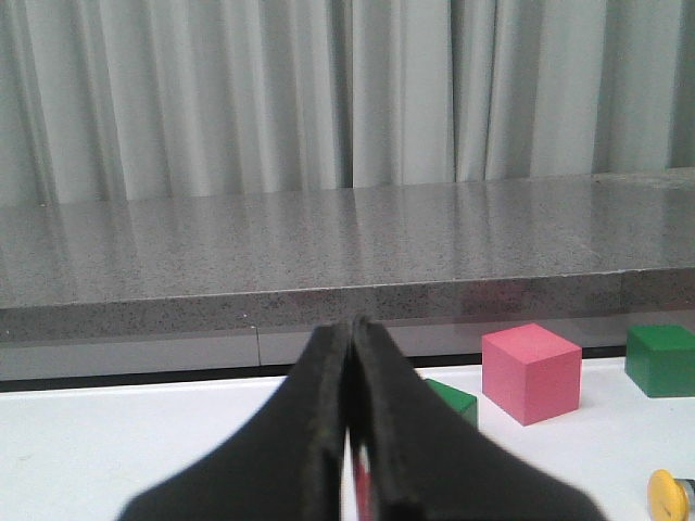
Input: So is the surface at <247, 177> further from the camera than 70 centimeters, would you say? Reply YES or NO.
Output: YES
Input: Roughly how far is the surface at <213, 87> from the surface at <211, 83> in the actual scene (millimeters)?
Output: 10 millimeters
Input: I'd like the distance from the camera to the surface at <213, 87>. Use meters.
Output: 1.128 meters
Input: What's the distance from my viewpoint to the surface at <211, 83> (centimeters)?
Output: 112.5 centimeters
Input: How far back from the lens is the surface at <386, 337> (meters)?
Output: 0.114 meters
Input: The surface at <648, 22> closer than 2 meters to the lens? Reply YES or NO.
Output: YES
